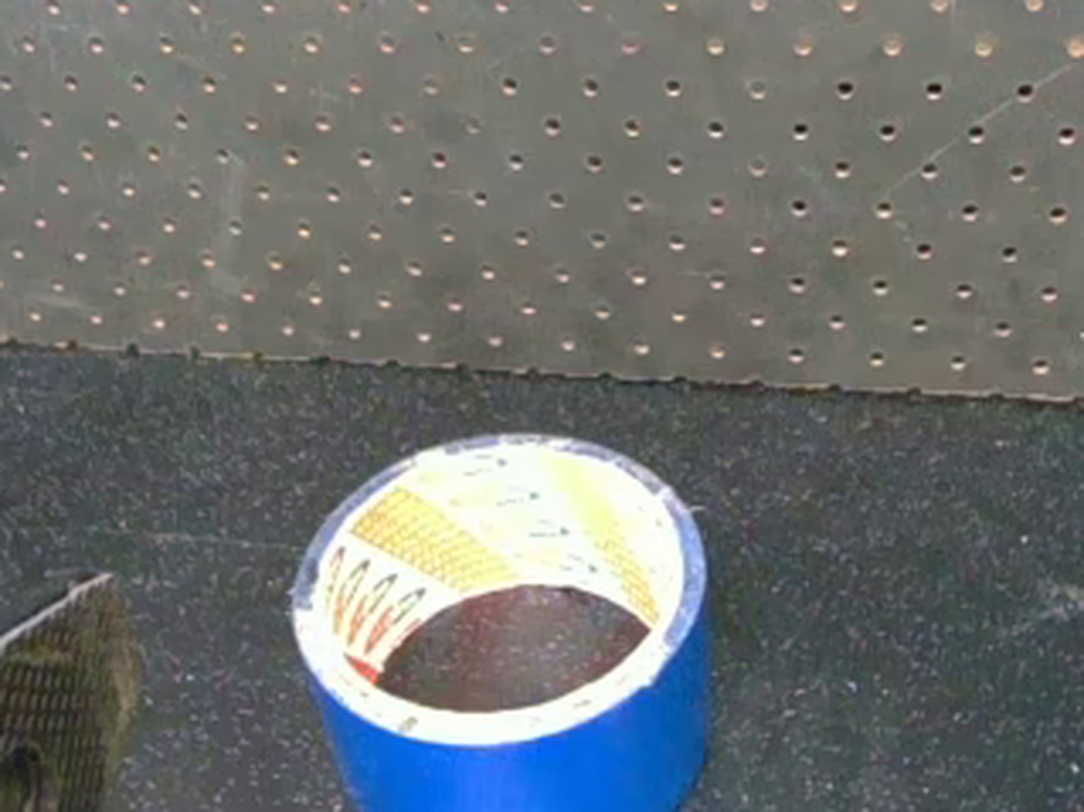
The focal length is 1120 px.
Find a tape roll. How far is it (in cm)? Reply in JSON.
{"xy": [508, 511], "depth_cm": 28.7}
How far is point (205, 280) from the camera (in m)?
0.40
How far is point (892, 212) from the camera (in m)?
0.34
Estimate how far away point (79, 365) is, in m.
0.41
